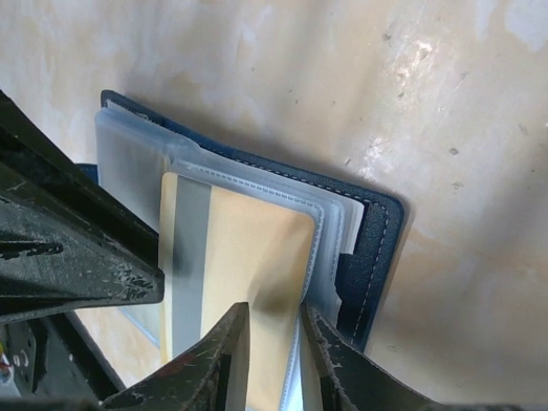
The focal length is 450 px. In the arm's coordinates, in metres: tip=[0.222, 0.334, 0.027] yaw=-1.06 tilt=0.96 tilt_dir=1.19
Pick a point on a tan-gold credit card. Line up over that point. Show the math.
Tan-gold credit card: pixel (256, 252)
Where the gripper would land: (276, 311)
Offset right in the image ≈ -0.006 m
Offset up in the image ≈ 0.020 m
Image right, in the arm's axes = (cos(yaw), sin(yaw)) = (cos(-1.06), sin(-1.06)) = (0.489, -0.872)
Image up, in the arm's axes = (-sin(yaw), cos(yaw)) = (0.872, 0.489)
Move = offset right * image right + offset up * image up = -0.006 * (0.489, -0.872) + 0.020 * (0.872, 0.489) = (0.015, 0.015) m
New position = tip + move = (0.222, 0.334) + (0.015, 0.015) = (0.237, 0.349) m
Distance to move = sqrt(0.015^2 + 0.015^2) = 0.021 m
Lined up before moving (within 0.02 m)? 0.021 >= 0.02, so no
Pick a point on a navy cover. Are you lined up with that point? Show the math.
Navy cover: pixel (374, 258)
Where the gripper would land: (276, 311)
Offset right in the image ≈ 0.030 m
Offset up in the image ≈ 0.021 m
Image right, in the arm's axes = (cos(yaw), sin(yaw)) = (cos(-1.06), sin(-1.06)) = (0.489, -0.872)
Image up, in the arm's axes = (-sin(yaw), cos(yaw)) = (0.872, 0.489)
Move = offset right * image right + offset up * image up = 0.030 * (0.489, -0.872) + 0.021 * (0.872, 0.489) = (0.033, -0.016) m
New position = tip + move = (0.222, 0.334) + (0.033, -0.016) = (0.255, 0.318) m
Distance to move = sqrt(0.033^2 + (-0.016)^2) = 0.037 m
Lined up (within 0.02 m)? 0.037 >= 0.02, so no
